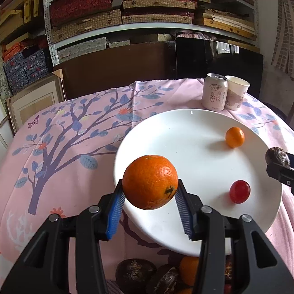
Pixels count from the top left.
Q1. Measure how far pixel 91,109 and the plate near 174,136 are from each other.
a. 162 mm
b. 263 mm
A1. b

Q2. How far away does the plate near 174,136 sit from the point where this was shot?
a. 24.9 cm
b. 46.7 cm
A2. a

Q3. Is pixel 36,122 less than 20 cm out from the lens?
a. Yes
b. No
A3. b

